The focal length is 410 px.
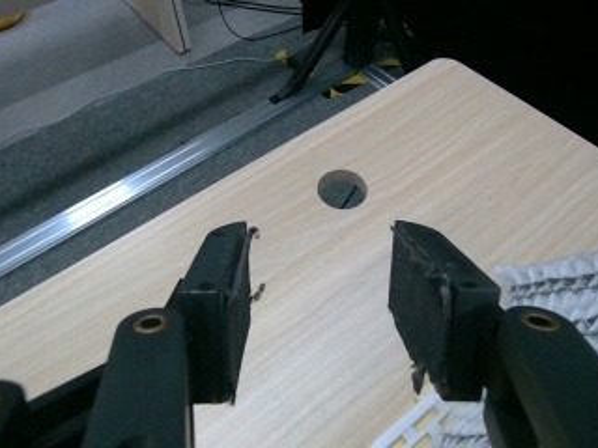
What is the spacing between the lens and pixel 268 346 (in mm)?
323

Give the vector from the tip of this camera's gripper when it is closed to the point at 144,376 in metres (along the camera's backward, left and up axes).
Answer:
(0.058, 0.029, -0.014)

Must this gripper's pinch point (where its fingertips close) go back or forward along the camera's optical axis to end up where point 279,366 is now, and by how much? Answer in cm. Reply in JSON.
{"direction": "forward", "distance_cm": 20.0}

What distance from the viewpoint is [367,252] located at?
36.7 cm

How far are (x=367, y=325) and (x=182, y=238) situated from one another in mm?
184

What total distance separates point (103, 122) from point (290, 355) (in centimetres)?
126.1

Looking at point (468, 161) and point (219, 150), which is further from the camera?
point (219, 150)

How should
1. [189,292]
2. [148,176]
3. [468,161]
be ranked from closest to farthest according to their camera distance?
1. [189,292]
2. [468,161]
3. [148,176]

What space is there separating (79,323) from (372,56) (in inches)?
54.67

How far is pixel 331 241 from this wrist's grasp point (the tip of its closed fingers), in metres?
0.260

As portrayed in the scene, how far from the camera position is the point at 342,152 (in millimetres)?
431

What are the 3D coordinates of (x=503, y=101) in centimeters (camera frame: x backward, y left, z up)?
(-46.8, -23.4, 14.0)

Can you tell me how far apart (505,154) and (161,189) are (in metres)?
0.978

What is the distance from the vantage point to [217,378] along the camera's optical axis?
0.075 meters

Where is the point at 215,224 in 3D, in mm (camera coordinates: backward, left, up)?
(-382, 79, -1)

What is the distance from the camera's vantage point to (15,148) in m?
1.247

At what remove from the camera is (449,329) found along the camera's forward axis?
0.224ft

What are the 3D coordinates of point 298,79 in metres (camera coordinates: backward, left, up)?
(-1.326, 0.003, 0.474)

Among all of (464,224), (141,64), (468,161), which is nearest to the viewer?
(464,224)

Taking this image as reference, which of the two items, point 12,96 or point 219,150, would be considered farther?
point 12,96

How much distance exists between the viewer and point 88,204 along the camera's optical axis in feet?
3.700

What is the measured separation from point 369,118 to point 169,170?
2.868 ft

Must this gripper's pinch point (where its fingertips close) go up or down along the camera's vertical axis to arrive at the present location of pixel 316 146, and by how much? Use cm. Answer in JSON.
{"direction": "up", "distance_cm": 9.1}

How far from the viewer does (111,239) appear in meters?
1.089

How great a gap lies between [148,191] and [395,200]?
935 millimetres

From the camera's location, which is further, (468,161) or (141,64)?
(141,64)

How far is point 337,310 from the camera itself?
13.32 inches
